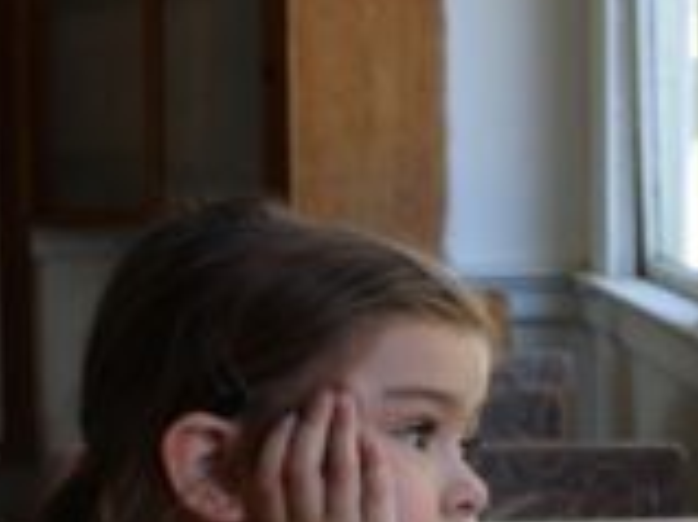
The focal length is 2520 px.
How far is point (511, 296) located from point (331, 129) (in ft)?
2.76

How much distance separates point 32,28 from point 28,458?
5.19ft

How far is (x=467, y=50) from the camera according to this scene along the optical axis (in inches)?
204

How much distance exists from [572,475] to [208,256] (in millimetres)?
1232

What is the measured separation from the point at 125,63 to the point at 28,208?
615 millimetres

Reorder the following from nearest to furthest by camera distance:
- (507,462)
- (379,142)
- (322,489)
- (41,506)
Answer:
1. (322,489)
2. (41,506)
3. (507,462)
4. (379,142)

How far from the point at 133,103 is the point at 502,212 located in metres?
3.93

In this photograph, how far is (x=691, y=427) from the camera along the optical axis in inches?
150

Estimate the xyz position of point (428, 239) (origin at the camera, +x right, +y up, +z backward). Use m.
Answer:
(0.14, 0.04, -4.61)

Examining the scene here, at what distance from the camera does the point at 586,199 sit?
518 cm

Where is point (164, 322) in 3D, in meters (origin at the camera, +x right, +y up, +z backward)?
(-0.10, -0.03, -1.41)

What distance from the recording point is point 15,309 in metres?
9.17

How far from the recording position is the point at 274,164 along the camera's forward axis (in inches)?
348

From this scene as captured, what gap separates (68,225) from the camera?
8.99 meters

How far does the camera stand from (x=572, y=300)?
201 inches

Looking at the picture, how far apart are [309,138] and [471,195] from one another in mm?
824

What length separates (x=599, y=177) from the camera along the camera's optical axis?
502cm

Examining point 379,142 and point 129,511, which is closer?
point 129,511

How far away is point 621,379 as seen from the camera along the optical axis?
461 cm

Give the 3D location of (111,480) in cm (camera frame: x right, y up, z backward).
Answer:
(-13, -12, -142)

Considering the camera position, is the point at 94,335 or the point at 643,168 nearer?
the point at 94,335

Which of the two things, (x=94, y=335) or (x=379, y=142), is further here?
(x=379, y=142)

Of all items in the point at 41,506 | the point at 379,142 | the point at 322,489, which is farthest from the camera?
the point at 379,142
